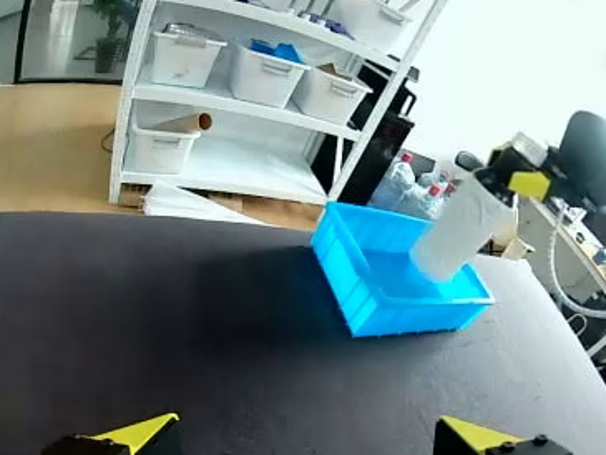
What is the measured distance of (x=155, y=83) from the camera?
126.9 centimetres

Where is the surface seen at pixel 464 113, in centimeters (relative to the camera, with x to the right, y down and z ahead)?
(113.0, -85.9, 223.7)

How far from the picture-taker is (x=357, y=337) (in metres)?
0.389

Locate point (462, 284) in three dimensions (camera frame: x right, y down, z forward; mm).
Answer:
(246, 81, 494)

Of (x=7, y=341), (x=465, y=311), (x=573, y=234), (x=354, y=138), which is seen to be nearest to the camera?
(x=7, y=341)

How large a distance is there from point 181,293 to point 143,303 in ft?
0.141

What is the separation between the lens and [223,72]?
1.496 meters

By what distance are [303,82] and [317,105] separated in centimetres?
13.8

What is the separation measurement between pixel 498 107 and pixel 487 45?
0.503 m

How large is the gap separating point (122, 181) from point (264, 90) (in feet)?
2.449

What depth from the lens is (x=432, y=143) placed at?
2356mm

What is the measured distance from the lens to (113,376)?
242 mm

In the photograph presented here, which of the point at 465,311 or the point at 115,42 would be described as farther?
the point at 115,42

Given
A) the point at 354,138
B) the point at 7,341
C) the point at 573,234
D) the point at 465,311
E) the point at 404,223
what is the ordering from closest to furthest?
the point at 7,341 < the point at 465,311 < the point at 404,223 < the point at 354,138 < the point at 573,234

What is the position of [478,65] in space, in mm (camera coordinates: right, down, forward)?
(1170, -1165, 2001)

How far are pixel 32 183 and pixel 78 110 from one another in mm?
961

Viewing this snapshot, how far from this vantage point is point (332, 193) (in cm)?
190.0

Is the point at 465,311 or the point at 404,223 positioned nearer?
the point at 465,311

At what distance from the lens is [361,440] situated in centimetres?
28.2

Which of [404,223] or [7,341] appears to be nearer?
[7,341]

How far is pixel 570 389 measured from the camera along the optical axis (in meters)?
0.494

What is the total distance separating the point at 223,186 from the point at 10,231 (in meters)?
1.350

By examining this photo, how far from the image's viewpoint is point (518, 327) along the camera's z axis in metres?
0.575
